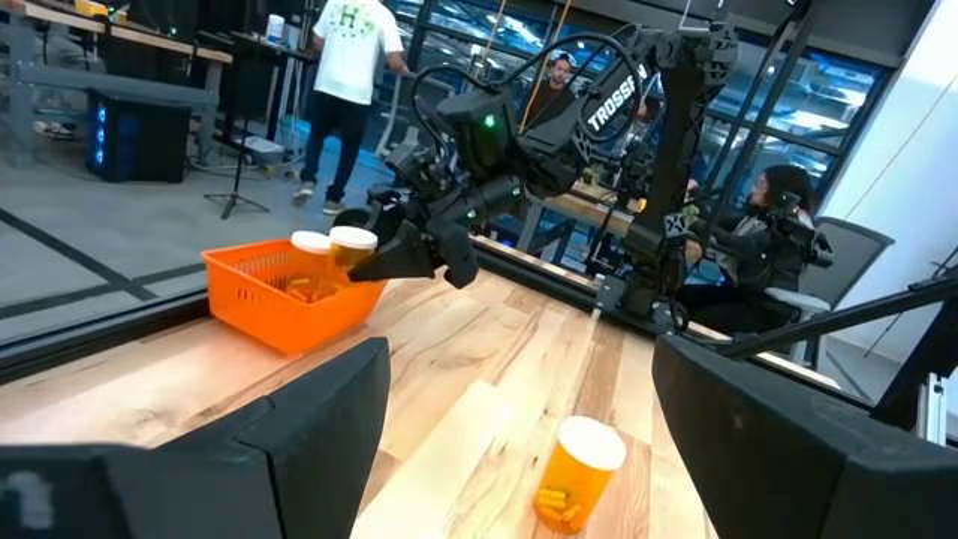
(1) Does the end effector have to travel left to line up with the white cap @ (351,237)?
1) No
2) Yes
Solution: 2
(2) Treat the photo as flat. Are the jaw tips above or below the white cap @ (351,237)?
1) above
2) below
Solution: 2
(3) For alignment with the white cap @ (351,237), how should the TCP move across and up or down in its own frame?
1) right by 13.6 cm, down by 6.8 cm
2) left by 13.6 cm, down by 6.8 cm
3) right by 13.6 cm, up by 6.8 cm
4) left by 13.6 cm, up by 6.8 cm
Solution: 2
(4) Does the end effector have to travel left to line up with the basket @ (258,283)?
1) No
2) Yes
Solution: 2
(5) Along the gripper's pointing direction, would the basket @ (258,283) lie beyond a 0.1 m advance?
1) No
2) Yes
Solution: 2
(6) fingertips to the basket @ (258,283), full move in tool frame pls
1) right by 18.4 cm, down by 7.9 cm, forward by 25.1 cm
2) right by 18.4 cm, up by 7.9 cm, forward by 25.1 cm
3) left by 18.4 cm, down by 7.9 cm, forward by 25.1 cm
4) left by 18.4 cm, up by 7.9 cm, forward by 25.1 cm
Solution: 3
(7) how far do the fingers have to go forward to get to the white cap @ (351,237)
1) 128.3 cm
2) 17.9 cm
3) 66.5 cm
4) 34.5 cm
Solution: 4
